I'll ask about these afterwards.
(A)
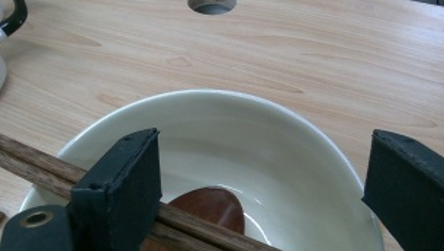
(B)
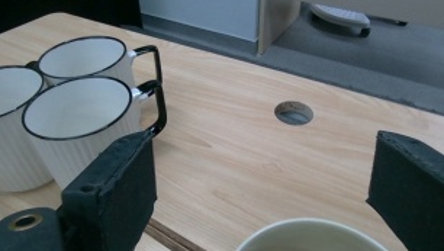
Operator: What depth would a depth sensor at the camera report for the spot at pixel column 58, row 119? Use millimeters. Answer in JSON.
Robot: {"estimate_mm": 294}
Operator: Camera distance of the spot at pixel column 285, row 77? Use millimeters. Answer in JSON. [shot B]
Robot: {"estimate_mm": 465}
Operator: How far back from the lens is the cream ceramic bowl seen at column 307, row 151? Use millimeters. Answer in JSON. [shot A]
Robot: {"estimate_mm": 132}
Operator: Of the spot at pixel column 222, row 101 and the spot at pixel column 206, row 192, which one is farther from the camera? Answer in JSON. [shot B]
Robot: {"estimate": "spot at pixel column 222, row 101"}
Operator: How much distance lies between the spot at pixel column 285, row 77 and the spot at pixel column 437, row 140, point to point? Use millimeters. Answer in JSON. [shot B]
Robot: {"estimate_mm": 212}
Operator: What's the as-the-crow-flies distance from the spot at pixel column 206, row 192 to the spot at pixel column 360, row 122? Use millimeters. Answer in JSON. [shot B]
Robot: {"estimate_mm": 213}
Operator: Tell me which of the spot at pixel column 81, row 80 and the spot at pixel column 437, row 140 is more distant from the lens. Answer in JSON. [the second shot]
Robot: {"estimate": "spot at pixel column 437, row 140"}
